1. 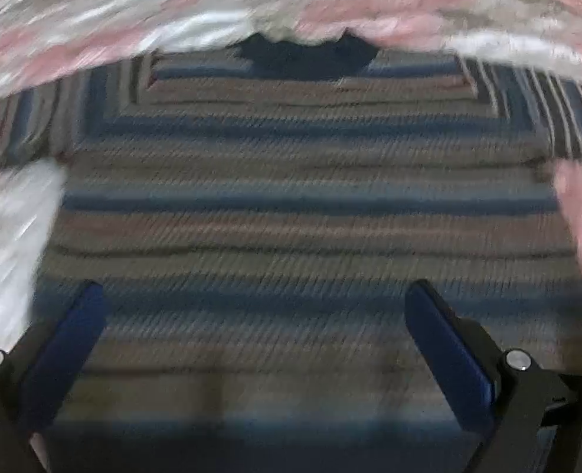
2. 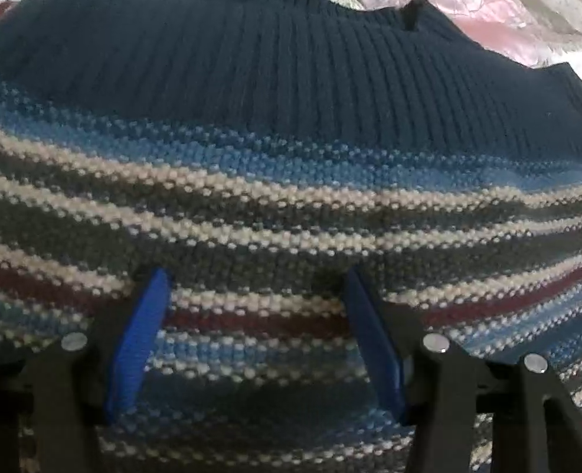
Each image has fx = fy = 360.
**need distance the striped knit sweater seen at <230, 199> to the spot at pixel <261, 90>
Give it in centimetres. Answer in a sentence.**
Taking depth into account, the striped knit sweater seen at <230, 199> and the spot at pixel <261, 90> are 4.8 centimeters apart.

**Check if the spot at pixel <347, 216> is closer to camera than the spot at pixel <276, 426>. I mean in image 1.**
no

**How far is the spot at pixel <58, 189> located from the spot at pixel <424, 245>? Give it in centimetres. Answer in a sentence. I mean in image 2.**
Taking depth into account, the spot at pixel <58, 189> and the spot at pixel <424, 245> are 13.6 centimeters apart.

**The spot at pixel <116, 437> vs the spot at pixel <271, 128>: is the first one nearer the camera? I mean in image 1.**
yes

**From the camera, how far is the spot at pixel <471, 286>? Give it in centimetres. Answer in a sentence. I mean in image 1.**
The camera sees the spot at pixel <471, 286> at a depth of 26.8 centimeters.

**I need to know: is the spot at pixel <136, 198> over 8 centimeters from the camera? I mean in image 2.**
yes

